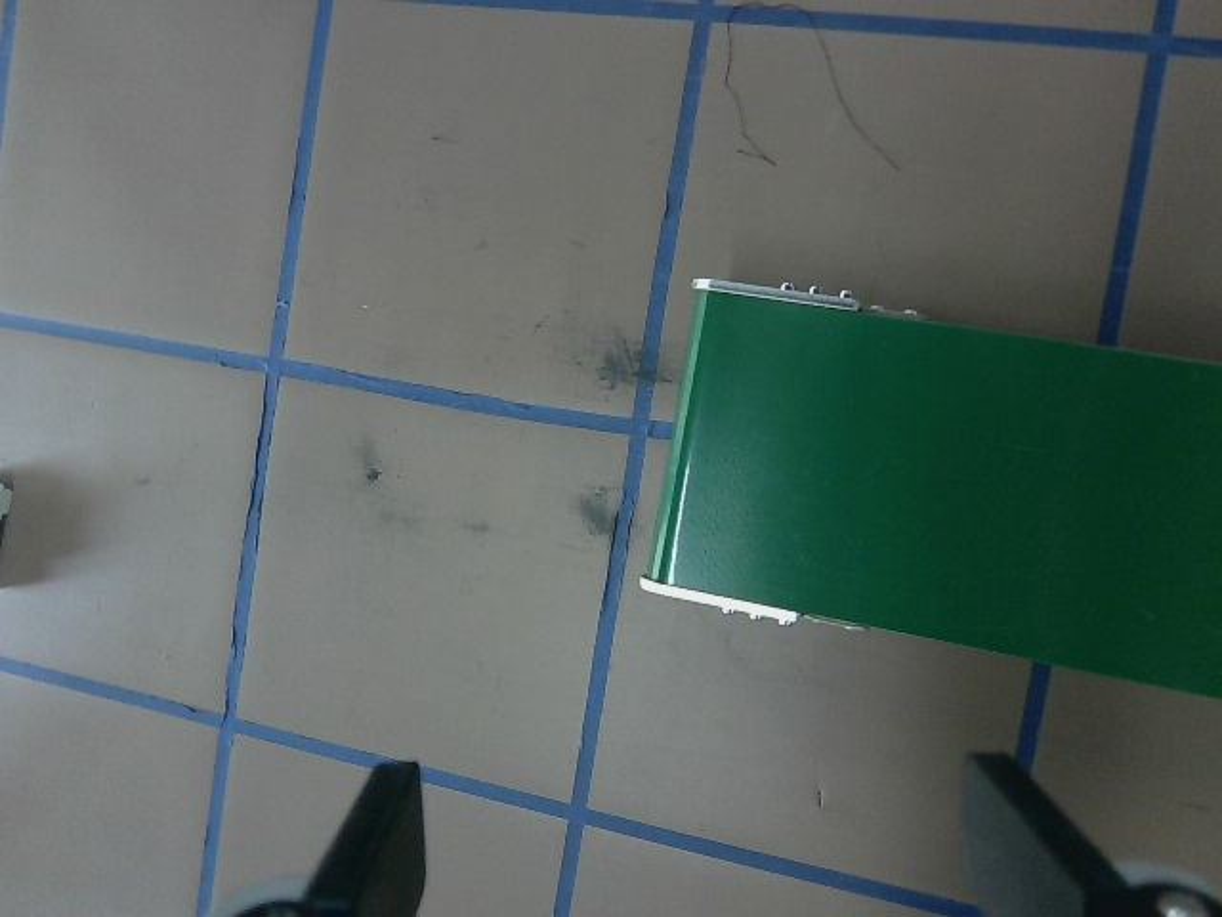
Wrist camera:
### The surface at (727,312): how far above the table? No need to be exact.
7 centimeters.

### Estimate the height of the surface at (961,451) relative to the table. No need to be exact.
7 centimeters.

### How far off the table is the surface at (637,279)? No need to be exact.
0 centimeters.

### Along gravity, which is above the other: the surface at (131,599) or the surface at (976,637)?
The surface at (976,637).

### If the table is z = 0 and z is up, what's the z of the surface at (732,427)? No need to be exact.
7 centimeters.

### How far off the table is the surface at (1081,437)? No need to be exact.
7 centimeters.

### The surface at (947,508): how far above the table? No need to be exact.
7 centimeters.

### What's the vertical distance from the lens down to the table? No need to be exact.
51 centimeters.

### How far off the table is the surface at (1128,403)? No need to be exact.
7 centimeters.

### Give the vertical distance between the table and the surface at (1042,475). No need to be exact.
7 centimeters.

